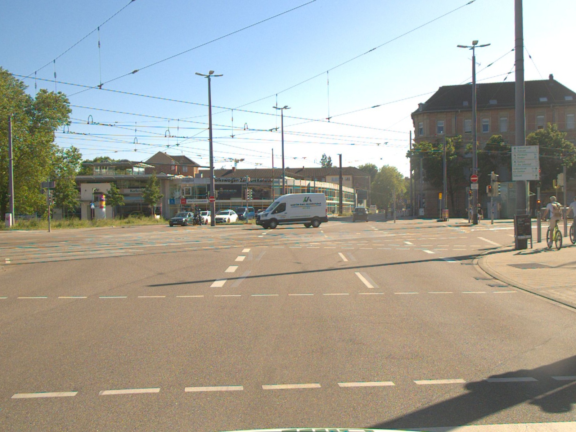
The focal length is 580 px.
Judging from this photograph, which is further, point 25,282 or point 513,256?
point 513,256

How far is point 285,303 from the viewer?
997 centimetres

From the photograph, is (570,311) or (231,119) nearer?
(570,311)

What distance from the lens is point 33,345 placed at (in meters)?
6.74

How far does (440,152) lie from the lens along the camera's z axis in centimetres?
7833

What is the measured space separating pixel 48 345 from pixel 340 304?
4.76m

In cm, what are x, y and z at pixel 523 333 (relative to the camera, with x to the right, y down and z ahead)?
(304, 145, 748)

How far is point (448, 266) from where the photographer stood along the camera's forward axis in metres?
16.5

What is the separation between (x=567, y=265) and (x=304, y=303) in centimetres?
906

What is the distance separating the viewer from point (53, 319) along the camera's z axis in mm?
8543

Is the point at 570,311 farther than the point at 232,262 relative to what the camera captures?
No

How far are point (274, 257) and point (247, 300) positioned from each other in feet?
28.0

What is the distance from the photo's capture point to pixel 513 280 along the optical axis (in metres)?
13.2

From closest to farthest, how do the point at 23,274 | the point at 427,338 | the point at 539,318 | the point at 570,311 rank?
the point at 427,338 → the point at 539,318 → the point at 570,311 → the point at 23,274

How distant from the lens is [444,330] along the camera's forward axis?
7.67 meters

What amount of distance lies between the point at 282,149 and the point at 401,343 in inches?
2771

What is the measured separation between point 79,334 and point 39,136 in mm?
70883

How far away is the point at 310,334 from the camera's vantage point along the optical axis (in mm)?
7442

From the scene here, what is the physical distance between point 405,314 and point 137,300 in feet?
15.5

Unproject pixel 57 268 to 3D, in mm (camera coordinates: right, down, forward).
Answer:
(-6195, 1334, 15765)

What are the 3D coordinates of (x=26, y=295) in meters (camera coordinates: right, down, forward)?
(-4.91, 1.41, 10.97)

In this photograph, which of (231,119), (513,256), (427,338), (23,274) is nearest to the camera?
(427,338)

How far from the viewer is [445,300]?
1033cm
